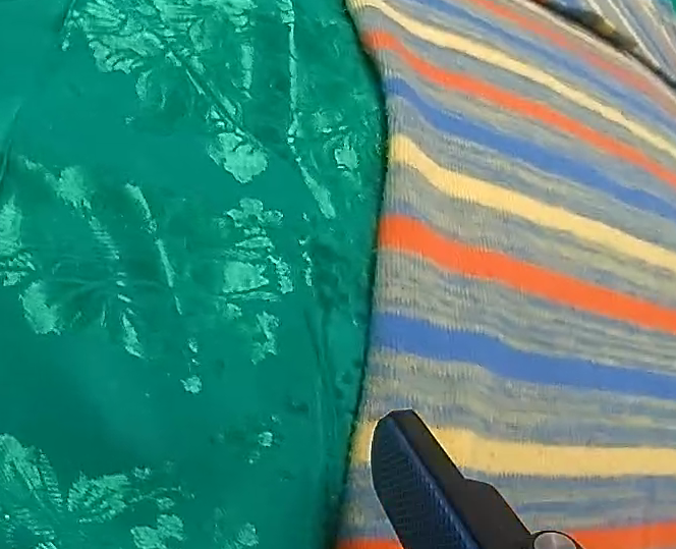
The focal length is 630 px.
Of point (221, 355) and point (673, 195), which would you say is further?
point (673, 195)

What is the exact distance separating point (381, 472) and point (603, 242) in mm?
136

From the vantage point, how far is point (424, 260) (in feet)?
0.54

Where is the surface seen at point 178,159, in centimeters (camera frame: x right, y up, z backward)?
(-3.9, 2.8, -14.9)

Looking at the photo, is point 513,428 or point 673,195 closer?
point 513,428

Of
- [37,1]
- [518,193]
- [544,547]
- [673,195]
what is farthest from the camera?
[673,195]

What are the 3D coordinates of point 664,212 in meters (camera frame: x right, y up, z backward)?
(0.146, 0.024, -0.248)

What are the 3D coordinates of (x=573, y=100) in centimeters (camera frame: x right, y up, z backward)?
(10.8, 7.2, -25.6)

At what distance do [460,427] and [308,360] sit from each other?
4.2 cm

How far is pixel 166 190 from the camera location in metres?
0.14

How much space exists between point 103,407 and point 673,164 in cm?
28.6

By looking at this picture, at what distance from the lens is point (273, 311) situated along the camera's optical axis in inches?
5.59

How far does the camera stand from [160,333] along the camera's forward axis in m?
0.13

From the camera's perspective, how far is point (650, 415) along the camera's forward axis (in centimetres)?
18.4

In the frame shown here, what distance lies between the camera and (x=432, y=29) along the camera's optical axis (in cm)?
23.1

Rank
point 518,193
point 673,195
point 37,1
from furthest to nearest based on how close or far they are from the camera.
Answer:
1. point 673,195
2. point 518,193
3. point 37,1

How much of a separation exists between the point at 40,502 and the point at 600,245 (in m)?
0.19

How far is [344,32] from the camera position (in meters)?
0.21

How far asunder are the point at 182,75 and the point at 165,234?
0.05 meters

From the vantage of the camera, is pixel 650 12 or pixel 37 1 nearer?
pixel 37 1

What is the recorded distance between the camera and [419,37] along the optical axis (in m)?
0.22

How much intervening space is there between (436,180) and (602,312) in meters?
0.07

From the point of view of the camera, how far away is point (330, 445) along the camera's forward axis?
0.454 ft
